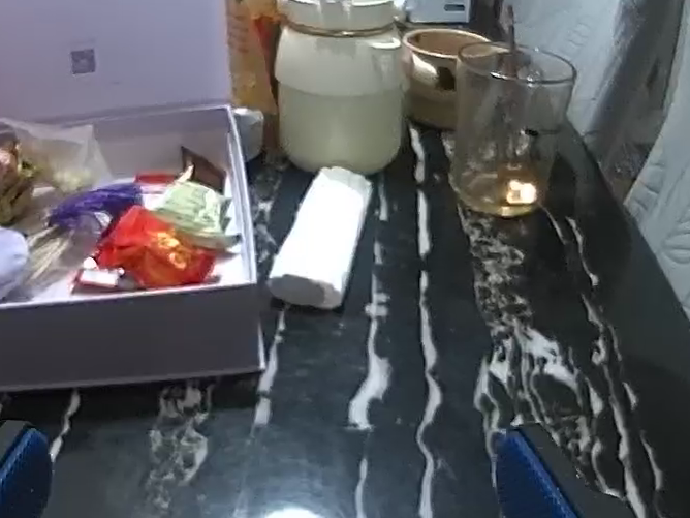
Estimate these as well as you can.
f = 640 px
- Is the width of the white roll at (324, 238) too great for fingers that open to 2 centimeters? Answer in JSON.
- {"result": true}
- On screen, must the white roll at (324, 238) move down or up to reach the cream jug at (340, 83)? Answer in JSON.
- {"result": "up"}
